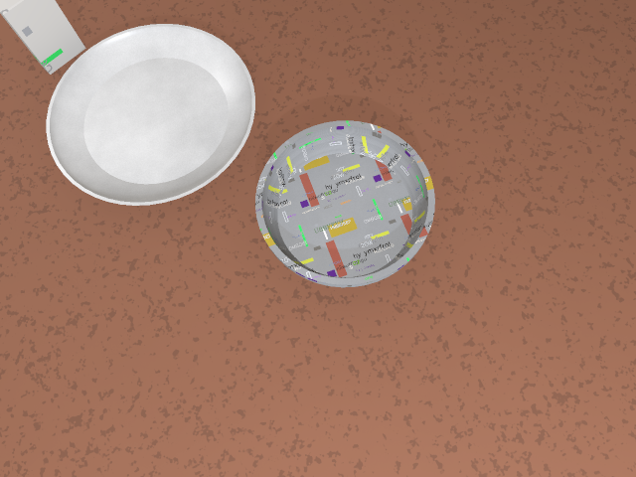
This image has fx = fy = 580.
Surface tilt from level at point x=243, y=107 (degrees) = 32
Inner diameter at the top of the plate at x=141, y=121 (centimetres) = 14
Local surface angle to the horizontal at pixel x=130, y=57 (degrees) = 25
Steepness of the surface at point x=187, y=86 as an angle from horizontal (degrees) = 0
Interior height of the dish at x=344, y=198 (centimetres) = 2
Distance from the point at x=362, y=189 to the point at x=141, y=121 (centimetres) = 16
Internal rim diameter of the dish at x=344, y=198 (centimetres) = 10
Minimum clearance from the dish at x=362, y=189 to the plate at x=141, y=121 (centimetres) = 3
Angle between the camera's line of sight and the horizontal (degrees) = 69
